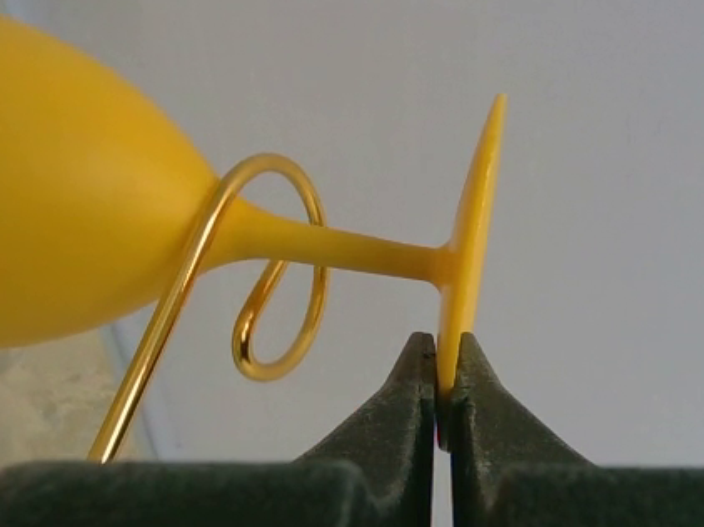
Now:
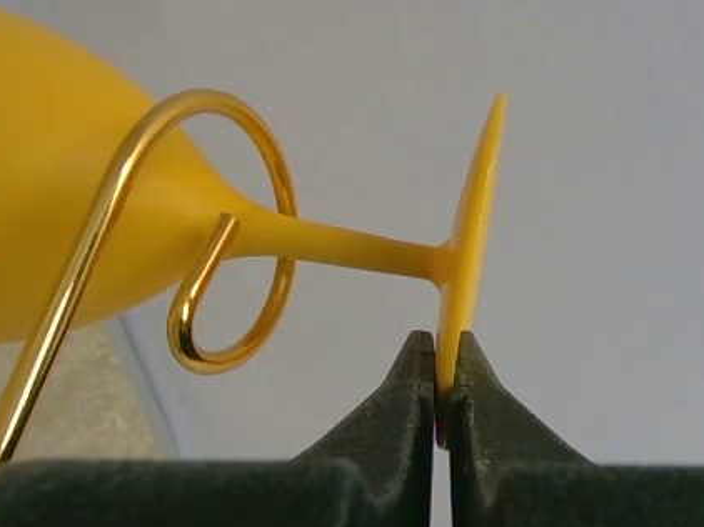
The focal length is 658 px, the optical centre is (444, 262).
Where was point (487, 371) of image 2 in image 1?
on the gripper
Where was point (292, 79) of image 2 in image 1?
[308, 145]
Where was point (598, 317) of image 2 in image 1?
[578, 371]
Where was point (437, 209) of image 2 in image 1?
hidden
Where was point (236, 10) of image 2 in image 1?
[261, 83]
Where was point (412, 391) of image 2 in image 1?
on the gripper
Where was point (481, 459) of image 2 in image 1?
on the gripper
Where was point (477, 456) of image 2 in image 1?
on the gripper
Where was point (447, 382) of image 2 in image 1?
on the gripper
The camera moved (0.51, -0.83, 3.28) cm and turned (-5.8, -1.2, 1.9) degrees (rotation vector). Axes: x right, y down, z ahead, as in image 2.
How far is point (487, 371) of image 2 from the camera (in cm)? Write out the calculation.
In image 1: it moves with the camera, so can't triangulate
Depth by eye ≈ 11.2 cm
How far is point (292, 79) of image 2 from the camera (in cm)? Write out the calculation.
In image 1: (308, 145)
Lens distortion: small
With the camera's turn undone = (308, 145) rotated by (5.8, 1.2, -1.9) degrees = (314, 80)
Disparity in x = 314 - 292 = 22 px
Pixels from centre = 314 - 444 = -130 px
Depth = (focal length * move right - pixels from centre * move ahead) / disparity = (658 * 0.51 - (-130) * 3.28) / 22 = (335.58 - (-426.4)) / 22 = 761.98 / 22 = 34.6 cm
